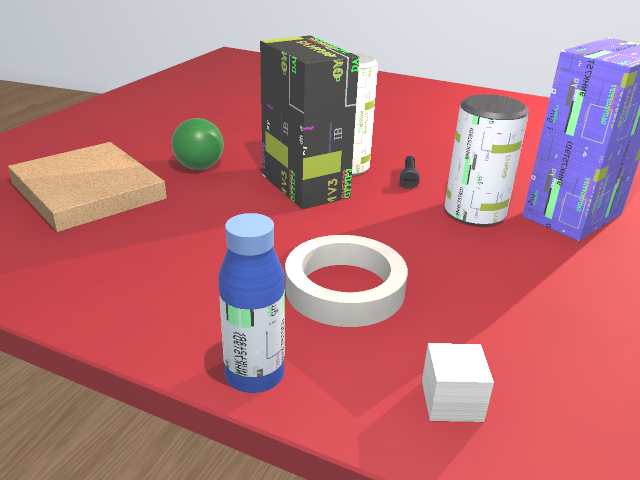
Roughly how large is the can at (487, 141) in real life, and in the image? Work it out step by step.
Physical size ≈ 13.2 cm
Edges: (471, 224), (497, 95)
Apparent size = sqrt((497 - 471)^2 + (224 - 95)^2) = 132 px
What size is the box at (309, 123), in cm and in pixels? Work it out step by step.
Physical size ≈ 18.4 cm
Edges: (309, 35), (309, 207)
Apparent size = 207 - 35 = 172 px
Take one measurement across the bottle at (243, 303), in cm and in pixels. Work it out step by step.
Physical size ≈ 4.1 cm
Edges: (220, 303), (283, 303)
Apparent size = 283 - 220 = 63 px
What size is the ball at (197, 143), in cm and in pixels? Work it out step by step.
Physical size ≈ 5.7 cm
Edges: (179, 125), (215, 161)
Apparent size = sqrt((215 - 179)^2 + (161 - 125)^2) = 51 px
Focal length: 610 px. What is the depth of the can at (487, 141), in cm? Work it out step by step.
Depth = focal length * physical size / apparent size = 610 * 13.2 / 132 = 61.0 cm
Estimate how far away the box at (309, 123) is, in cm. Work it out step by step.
Depth = focal length * physical size / apparent size = 610 * 18.4 / 172 = 65.3 cm
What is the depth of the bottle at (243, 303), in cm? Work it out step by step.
Depth = focal length * physical size / apparent size = 610 * 4.1 / 63 = 39.7 cm
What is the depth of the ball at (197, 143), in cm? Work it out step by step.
Depth = focal length * physical size / apparent size = 610 * 5.7 / 51 = 68.2 cm
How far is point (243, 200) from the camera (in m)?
0.669
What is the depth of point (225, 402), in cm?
41.6
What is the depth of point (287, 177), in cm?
66.7
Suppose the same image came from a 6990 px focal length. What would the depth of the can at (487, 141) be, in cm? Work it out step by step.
Depth = focal length * physical size / apparent size = 6990 * 13.2 / 132 = 699.0 cm
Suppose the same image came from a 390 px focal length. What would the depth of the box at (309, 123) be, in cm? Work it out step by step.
Depth = focal length * physical size / apparent size = 390 * 18.4 / 172 = 41.7 cm
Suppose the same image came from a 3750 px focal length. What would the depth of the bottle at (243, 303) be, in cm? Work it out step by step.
Depth = focal length * physical size / apparent size = 3750 * 4.1 / 63 = 244.0 cm
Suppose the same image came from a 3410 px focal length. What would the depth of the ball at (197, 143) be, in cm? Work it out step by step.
Depth = focal length * physical size / apparent size = 3410 * 5.7 / 51 = 381.1 cm
